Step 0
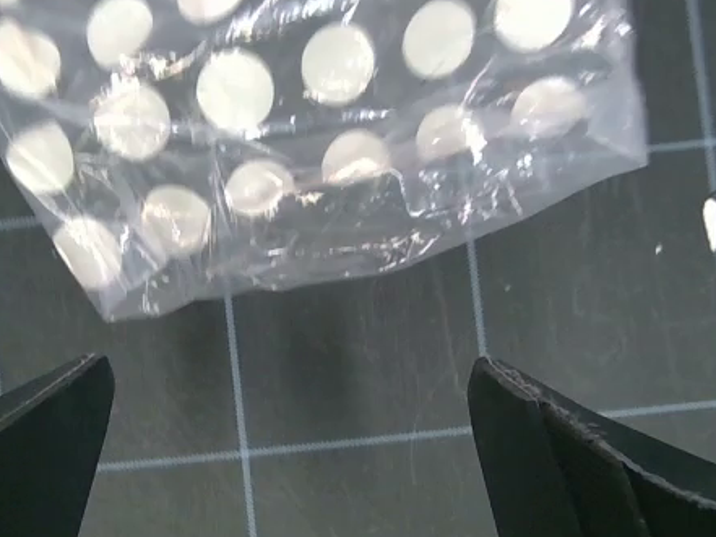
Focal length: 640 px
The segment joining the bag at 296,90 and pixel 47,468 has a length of 0.189 m.
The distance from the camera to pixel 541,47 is 0.275 m.
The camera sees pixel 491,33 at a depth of 0.271 m.
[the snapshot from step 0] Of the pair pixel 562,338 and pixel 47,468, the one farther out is pixel 562,338.
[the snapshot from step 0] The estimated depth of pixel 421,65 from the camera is 0.265 m.
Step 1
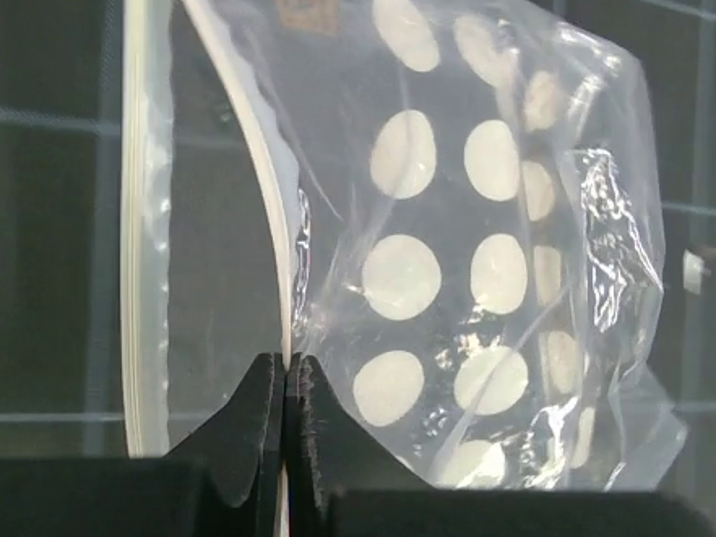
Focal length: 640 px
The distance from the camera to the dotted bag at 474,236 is 0.253 m.
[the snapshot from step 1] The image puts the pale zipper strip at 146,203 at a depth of 0.239 m.
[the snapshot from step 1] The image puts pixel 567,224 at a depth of 0.298 m.
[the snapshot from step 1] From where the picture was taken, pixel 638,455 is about 0.339 m away.
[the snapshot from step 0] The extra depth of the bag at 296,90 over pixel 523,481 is 0.144 m.
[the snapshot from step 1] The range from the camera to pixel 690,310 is 0.362 m.
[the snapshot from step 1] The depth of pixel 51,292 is 0.223 m.
